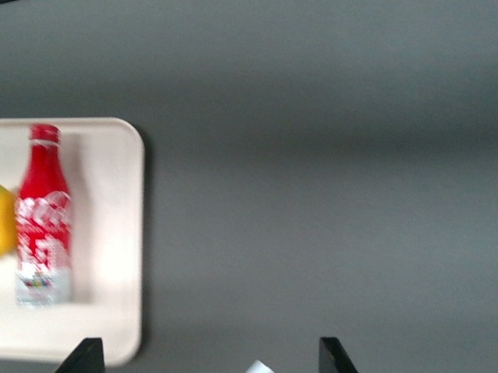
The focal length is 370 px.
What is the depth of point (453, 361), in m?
0.376
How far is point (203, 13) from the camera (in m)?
0.409
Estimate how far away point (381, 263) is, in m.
0.384
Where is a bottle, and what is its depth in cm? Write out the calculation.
Pixel: (43, 206)
Edge pixels: (43, 124), (43, 305)
Size in pixels = 305 - 124 = 181 px
Real size ≈ 18.6 cm
Depth = focal length × real size / size in pixels = 370 × 18.6 / 181 = 38.0 cm
